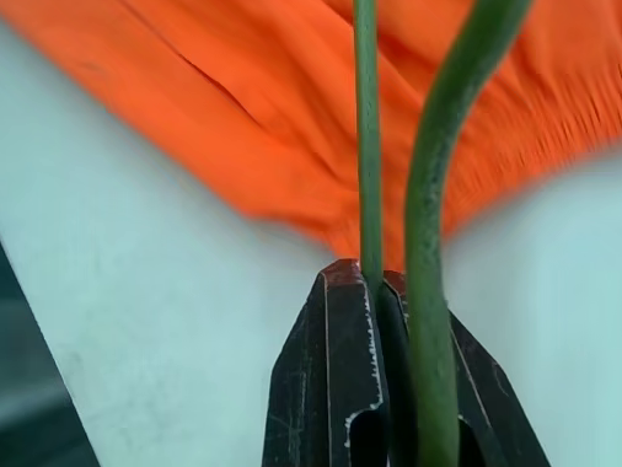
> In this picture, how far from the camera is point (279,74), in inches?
It's roughly 6.3 inches from the lens.
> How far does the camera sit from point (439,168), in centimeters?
Approximately 6.1 centimeters.
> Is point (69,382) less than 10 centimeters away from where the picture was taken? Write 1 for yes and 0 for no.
0
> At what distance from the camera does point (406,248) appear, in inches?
I'd say 2.5 inches.
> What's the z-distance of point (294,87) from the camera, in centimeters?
Its depth is about 15.8 centimeters.
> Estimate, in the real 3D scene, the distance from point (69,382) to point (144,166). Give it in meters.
~0.080 meters
